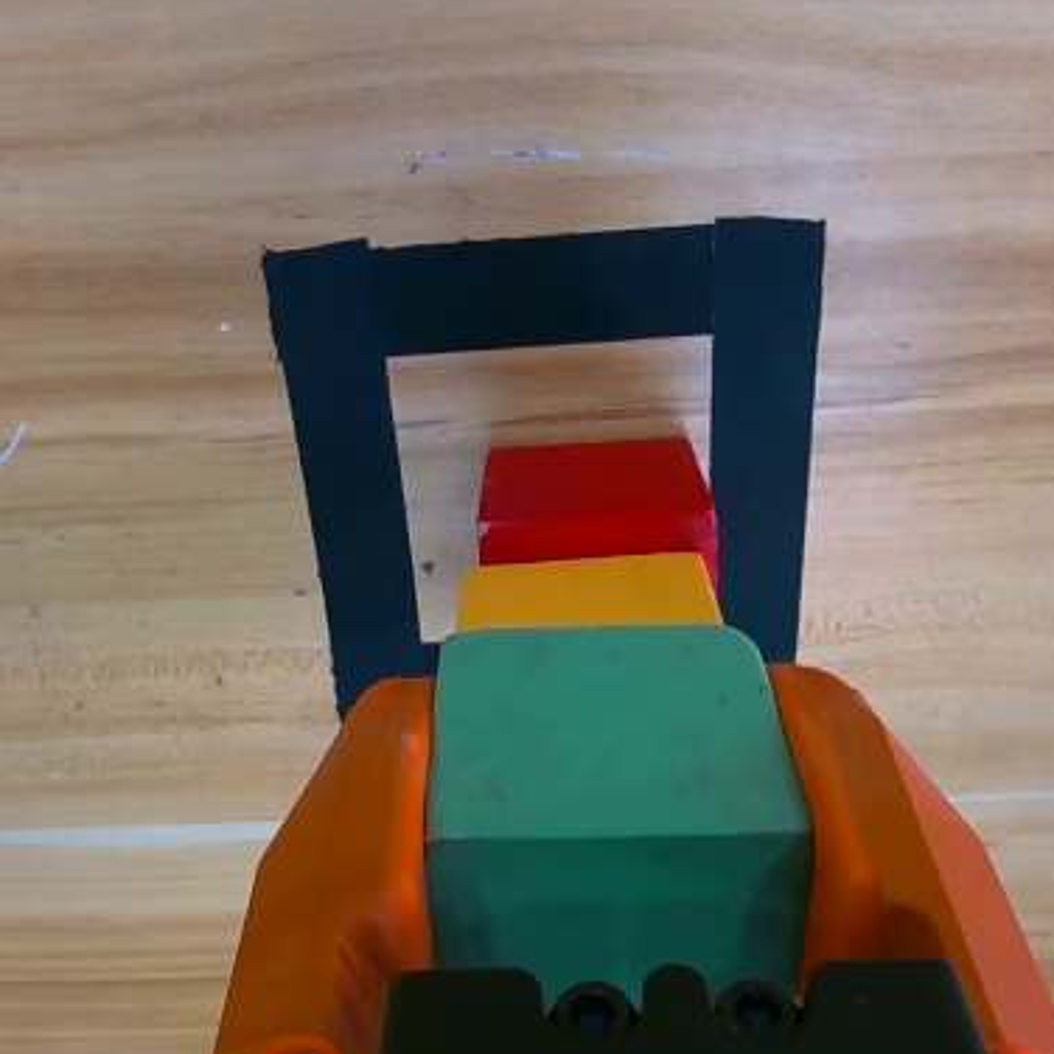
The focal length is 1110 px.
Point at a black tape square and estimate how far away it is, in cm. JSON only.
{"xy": [343, 477], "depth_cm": 22.3}
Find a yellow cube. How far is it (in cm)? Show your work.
Position in the image: (587, 590)
Edges: (462, 595), (712, 588)
Span in pixels = √((712 − 462)² + (595 − 588)²) = 250 px
True span ≈ 3.7 cm
Distance from the camera = focal length × true span ÷ span in pixels = 1110 × 3.7 ÷ 250 = 16.4 cm
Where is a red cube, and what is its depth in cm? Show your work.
Position in the image: (592, 500)
Edges: (480, 512), (713, 512)
Span in pixels = 713 − 480 = 233 px
True span ≈ 3.9 cm
Distance from the camera = focal length × true span ÷ span in pixels = 1110 × 3.9 ÷ 233 = 18.6 cm
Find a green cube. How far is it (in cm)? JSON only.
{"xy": [618, 769], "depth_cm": 11.7}
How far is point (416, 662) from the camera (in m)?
0.244
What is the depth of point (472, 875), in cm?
11.2
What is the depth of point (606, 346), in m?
0.209
